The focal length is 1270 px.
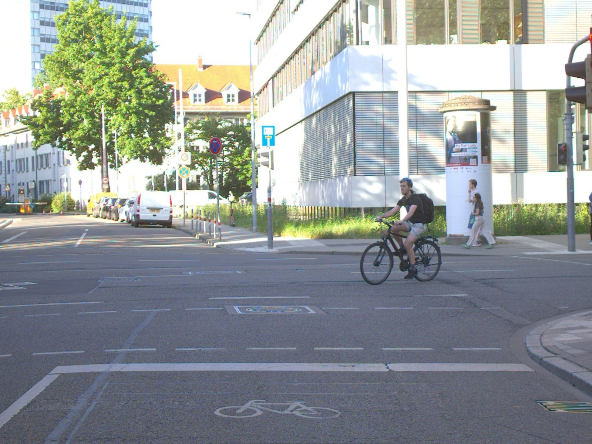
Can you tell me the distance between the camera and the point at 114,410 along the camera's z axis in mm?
9236

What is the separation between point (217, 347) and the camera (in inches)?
510

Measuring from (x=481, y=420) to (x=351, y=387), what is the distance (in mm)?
1664

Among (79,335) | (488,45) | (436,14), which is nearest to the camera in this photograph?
(79,335)

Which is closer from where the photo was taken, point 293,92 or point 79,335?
point 79,335

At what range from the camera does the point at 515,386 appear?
10.6m

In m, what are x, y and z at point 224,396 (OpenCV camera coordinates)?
(-0.56, 1.35, 9.89)

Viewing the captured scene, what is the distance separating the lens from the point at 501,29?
5292 cm

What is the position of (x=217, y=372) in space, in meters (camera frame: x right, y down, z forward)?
(-0.69, 1.32, 11.25)

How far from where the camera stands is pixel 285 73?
259 feet

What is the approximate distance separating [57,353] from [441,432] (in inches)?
214

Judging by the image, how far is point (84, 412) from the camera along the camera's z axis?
912cm

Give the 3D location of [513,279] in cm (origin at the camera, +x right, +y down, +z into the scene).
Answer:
(379, 100, 2205)

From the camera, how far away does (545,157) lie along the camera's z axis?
4772 cm

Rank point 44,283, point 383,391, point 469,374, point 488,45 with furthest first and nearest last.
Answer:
point 488,45, point 44,283, point 469,374, point 383,391

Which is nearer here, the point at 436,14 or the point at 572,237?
the point at 572,237

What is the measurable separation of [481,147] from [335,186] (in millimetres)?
19726

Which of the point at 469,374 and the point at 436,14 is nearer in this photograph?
the point at 469,374

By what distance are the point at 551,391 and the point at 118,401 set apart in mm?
3509

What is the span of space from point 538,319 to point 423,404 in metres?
6.46

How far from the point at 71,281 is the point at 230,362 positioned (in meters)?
12.2

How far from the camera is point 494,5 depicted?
5292cm

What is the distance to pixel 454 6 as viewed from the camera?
5205 cm
